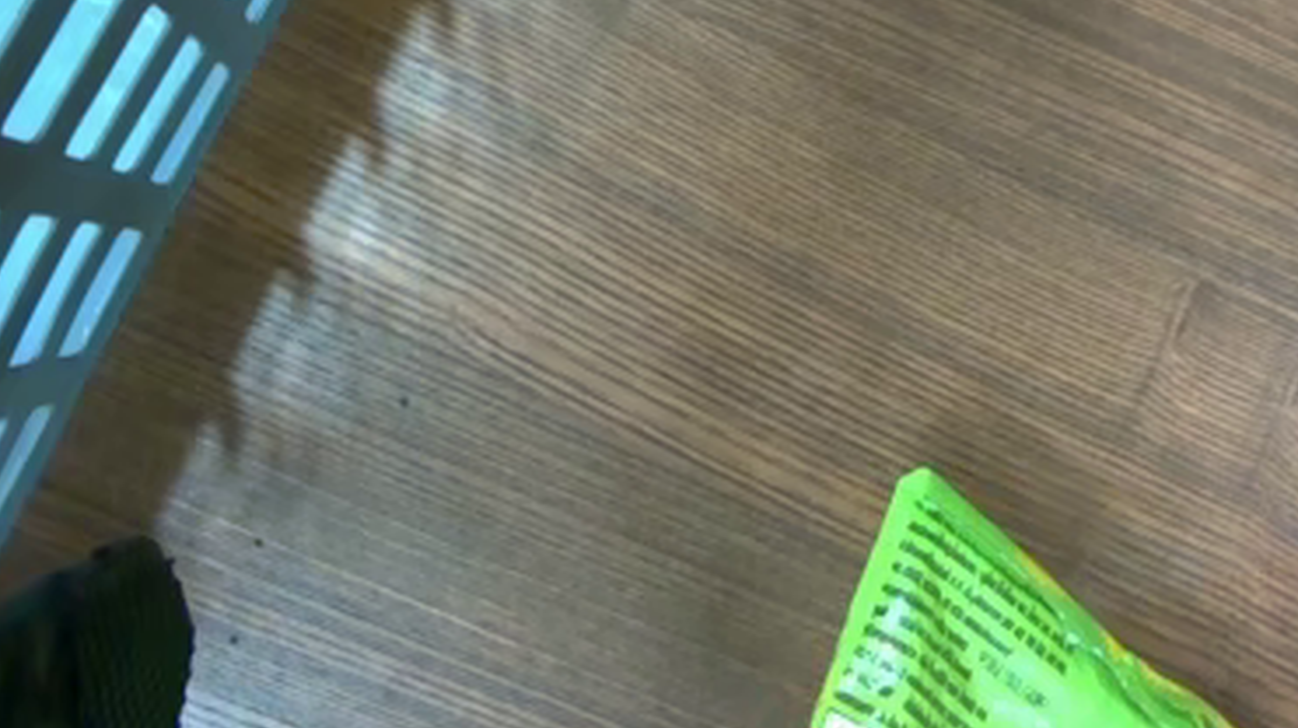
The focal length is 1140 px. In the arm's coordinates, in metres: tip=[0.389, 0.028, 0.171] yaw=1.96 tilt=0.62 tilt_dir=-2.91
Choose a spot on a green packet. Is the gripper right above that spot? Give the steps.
Green packet: pixel (991, 719)
Going straight down, the gripper lands at: (666, 456)
Gap right in the picture ≈ 0.072 m
Gap up in the picture ≈ -0.056 m
Picture right, in the arm's axes = (cos(yaw), sin(yaw)) = (cos(1.96), sin(1.96)) = (-0.379, 0.925)
Picture up, in the arm's axes = (-sin(yaw), cos(yaw)) = (-0.925, -0.379)
Move = gap right × picture right + gap up × picture up = 0.072 × (-0.379, 0.925) + (-0.056) × (-0.925, -0.379) = (0.025, 0.088) m
New position = tip + move = (0.389, 0.028) + (0.025, 0.088) = (0.414, 0.116) m
Length of the move = √(0.025² + 0.088²) = 0.091 m
Lined up (within 0.02 m)? 0.091 ≥ 0.02, so no
